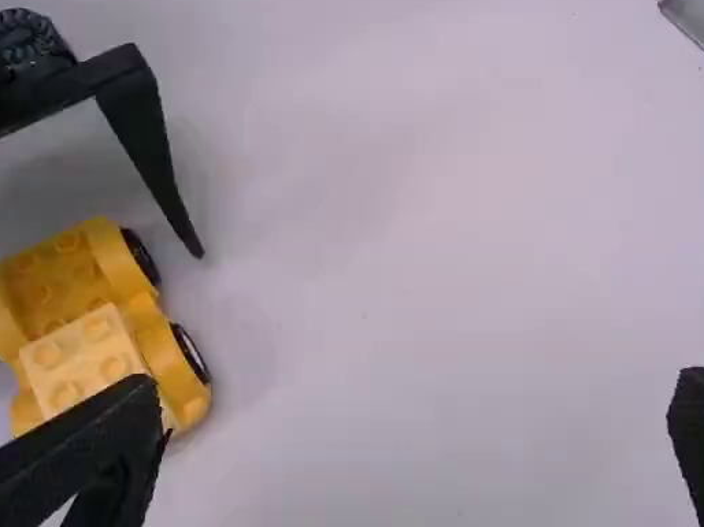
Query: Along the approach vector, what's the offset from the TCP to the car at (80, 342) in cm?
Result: 7.1 cm from the fingertips.
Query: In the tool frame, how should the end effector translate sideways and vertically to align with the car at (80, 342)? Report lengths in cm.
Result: Move the gripper 11.5 cm left and 4.8 cm down.
